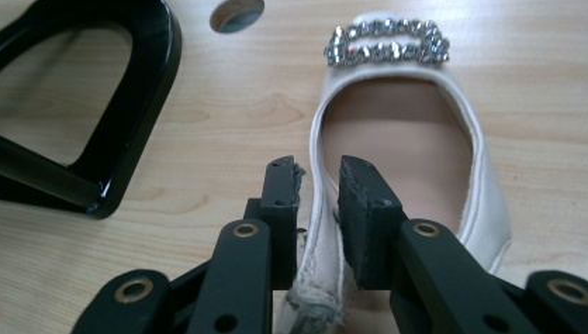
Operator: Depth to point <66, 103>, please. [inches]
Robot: 10.3 in
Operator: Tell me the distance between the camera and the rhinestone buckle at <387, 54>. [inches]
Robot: 6.0 in
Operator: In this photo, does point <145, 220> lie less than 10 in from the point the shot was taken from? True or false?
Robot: True
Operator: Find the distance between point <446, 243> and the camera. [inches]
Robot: 2.7 in
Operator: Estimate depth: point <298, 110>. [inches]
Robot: 7.7 in
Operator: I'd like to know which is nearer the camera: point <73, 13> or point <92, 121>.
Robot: Point <92, 121>
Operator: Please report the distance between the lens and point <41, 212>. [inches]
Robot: 8.4 in
